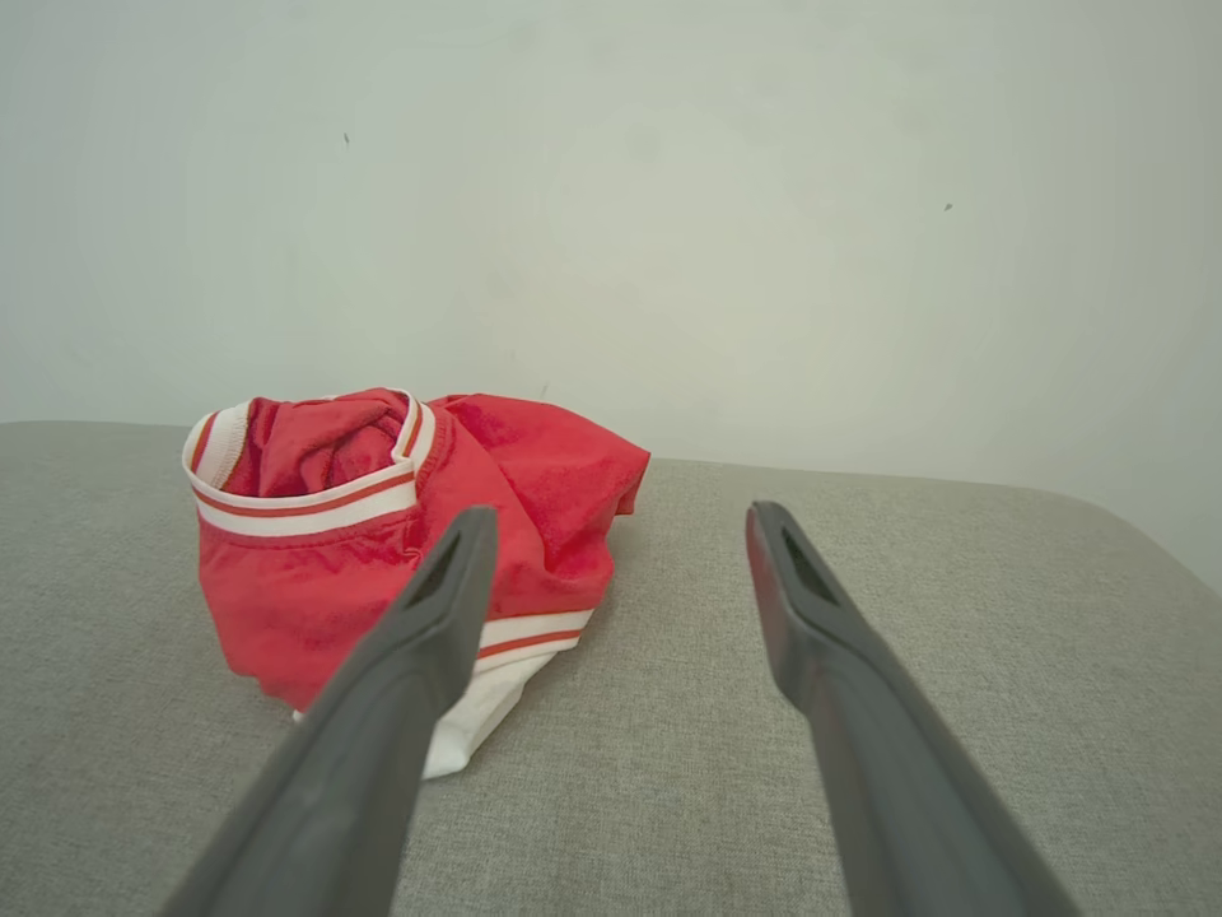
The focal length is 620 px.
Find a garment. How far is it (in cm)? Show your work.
Location: (334, 482)
Edge pixels: (190, 435), (579, 635)
Size in the image = √((579 − 190)² + (635 − 435)²) = 437 px
Real size ≈ 19.5 cm
Distance = focal length × real size / size in the image = 620 × 19.5 / 437 = 27.7 cm
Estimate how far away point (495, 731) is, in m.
0.25
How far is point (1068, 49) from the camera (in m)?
0.51
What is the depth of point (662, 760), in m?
0.24
